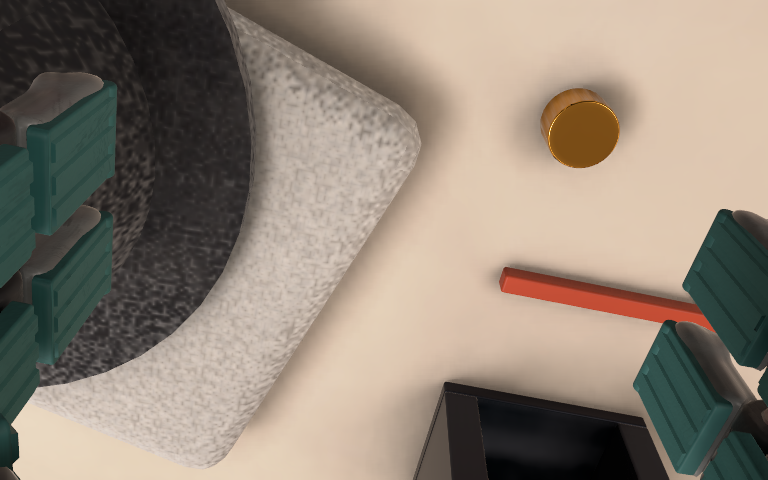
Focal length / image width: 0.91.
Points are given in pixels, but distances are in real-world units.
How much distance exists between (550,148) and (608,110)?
0.127 ft

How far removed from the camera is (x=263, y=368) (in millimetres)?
468

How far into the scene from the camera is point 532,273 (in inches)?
19.10

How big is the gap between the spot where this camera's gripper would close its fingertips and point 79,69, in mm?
242

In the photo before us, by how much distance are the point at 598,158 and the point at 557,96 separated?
0.045 meters

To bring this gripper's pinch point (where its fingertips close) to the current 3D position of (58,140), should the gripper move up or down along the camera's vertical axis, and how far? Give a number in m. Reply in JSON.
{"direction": "up", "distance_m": 0.018}

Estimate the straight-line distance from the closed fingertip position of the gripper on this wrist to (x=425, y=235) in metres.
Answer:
0.329

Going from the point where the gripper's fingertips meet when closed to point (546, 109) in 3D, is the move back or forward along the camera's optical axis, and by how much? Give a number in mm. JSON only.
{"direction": "forward", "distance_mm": 281}

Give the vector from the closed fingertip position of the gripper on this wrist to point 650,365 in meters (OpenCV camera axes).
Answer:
(0.055, 0.026, 0.008)

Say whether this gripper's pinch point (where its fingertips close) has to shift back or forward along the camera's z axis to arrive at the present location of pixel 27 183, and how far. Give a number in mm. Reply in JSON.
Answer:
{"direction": "back", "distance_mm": 46}

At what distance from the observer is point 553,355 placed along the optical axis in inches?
20.57

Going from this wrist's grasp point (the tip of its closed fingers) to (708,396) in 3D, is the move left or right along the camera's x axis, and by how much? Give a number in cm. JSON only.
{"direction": "right", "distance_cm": 5.8}

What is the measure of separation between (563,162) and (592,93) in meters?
0.045

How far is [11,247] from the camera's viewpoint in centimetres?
10.3

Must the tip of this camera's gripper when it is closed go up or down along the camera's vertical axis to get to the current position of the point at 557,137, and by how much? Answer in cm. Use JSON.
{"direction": "up", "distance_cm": 6.2}

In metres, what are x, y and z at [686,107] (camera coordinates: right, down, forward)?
(0.185, -0.081, 0.431)

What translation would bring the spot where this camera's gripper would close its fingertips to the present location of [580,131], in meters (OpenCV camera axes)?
(0.111, -0.065, 0.264)

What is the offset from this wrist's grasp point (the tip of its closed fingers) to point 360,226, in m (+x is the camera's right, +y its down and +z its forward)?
(-0.018, -0.010, 0.269)

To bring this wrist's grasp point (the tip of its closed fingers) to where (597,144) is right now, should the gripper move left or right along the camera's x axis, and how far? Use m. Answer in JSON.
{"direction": "right", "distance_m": 0.122}

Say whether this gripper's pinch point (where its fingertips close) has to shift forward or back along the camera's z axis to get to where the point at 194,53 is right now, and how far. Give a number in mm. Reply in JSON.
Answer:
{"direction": "forward", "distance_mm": 203}
